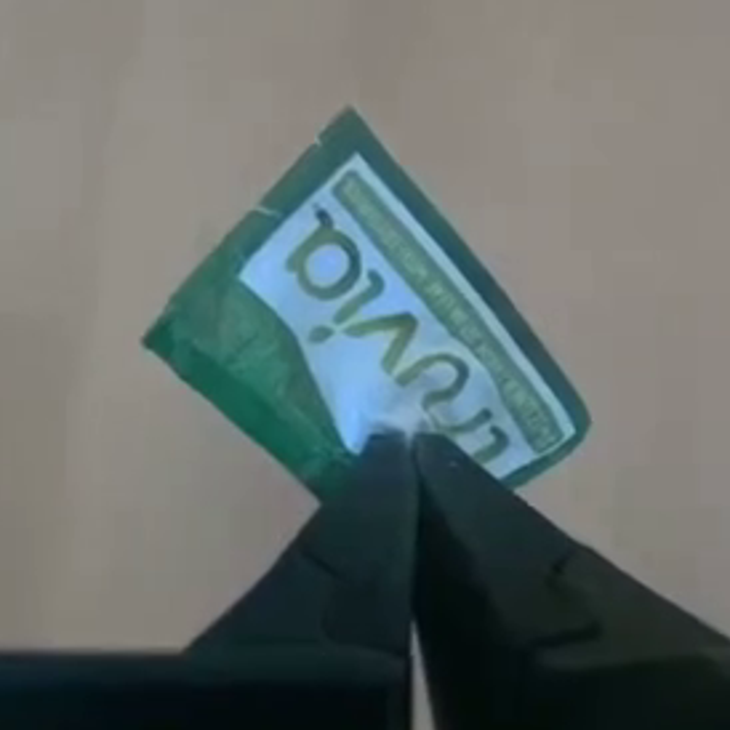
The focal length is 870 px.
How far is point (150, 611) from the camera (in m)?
0.160
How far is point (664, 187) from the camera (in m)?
0.174
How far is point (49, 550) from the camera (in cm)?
16.3
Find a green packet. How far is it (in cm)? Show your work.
Pixel: (342, 329)
Edges: (285, 464), (476, 259)
Size in pixels = sqrt((476 - 285)**2 + (464 - 259)**2) = 280 px
Actual size ~ 3.6 cm
Depth = focal length * actual size / size in pixels = 870 * 3.6 / 280 = 11.2 cm
